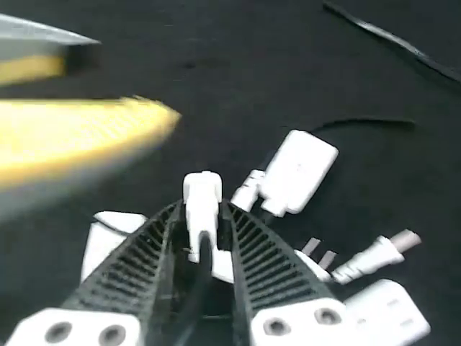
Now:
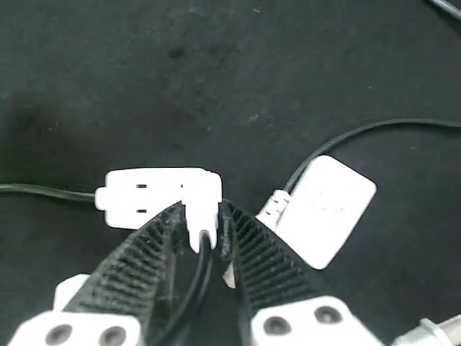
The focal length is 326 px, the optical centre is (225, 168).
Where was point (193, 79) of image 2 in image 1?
[195, 83]
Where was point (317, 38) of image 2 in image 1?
[282, 53]
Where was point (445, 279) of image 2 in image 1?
[397, 214]
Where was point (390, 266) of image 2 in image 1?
[351, 206]
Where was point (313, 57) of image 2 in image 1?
[280, 65]
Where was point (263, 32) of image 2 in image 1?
[244, 51]
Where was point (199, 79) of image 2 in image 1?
[199, 83]
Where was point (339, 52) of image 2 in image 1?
[299, 62]
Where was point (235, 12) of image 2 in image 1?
[224, 40]
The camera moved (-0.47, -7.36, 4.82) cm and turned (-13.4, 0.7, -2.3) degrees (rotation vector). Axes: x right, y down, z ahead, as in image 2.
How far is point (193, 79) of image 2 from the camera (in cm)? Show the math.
In image 1: (195, 83)
Lens distortion: small
Without the rotation = (195, 83) rotated by (13.4, -0.7, 2.3) degrees = (193, -7)
Disparity in y = -7 − 79 = -86 px
Pixels from centre = -7 − 168 = -175 px
Depth = (focal length × move down − pixels from centre × move ahead) ÷ disparity = (326 × (-7.36) − (-175) × 4.82) ÷ (-86) = (-2399.36 − (-843.5)) ÷ (-86) = -1555.86 ÷ (-86) = 18.1 cm
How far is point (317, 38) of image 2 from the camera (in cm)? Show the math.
In image 1: (282, 53)
Lens distortion: small
Without the rotation = (282, 53) rotated by (13.4, -0.7, 2.3) degrees = (291, -39)
Disparity in y = -39 − 38 = -77 px
Pixels from centre = -39 − 168 = -207 px
Depth = (focal length × move down − pixels from centre × move ahead) ÷ disparity = (326 × (-7.36) − (-207) × 4.82) ÷ (-77) = (-2399.36 − (-997.74)) ÷ (-77) = -1401.62 ÷ (-77) = 18.2 cm
